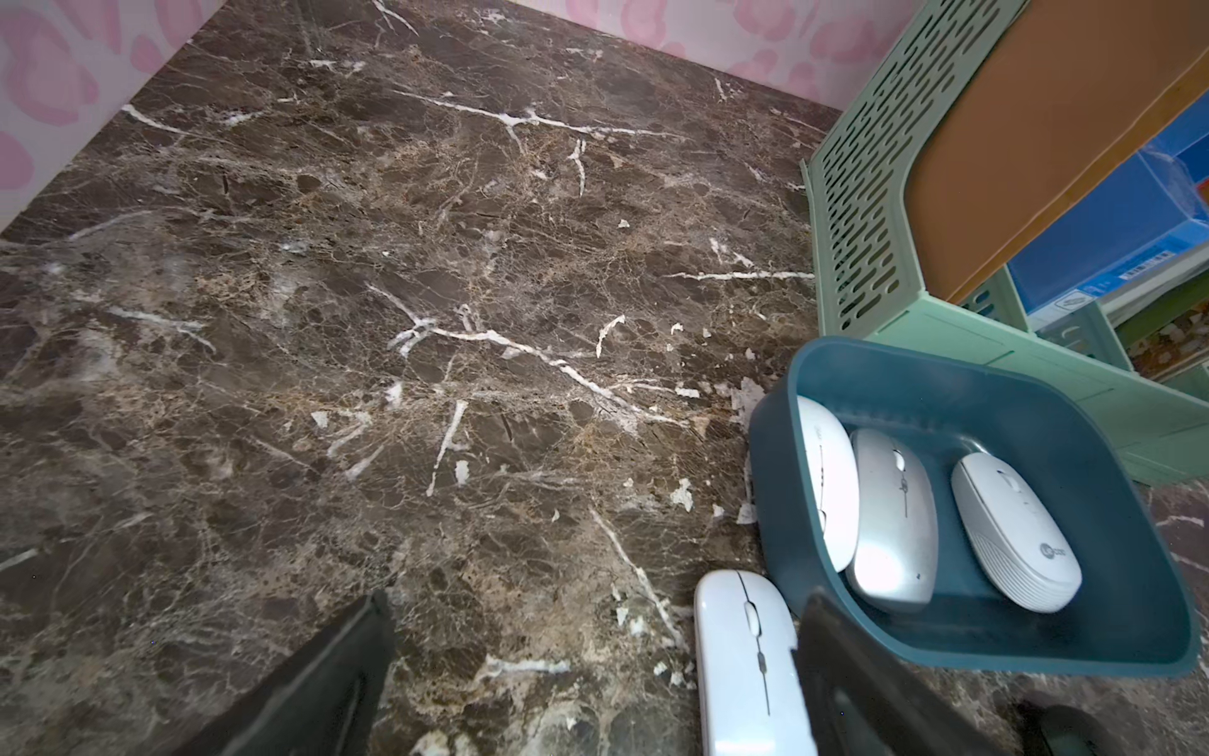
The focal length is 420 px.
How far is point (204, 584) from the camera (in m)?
0.193
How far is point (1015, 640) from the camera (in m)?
0.265
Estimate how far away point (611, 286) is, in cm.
32.7
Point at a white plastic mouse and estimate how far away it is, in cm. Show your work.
Position in the image: (1022, 549)
Edge pixels: (976, 555), (1047, 511)
Size in the image = √((1047 - 976)² + (555 - 511)²) = 84 px
True size ≈ 5.8 cm
Depth = focal length · true size / size in the image = 420 · 5.8 / 84 = 29.0 cm
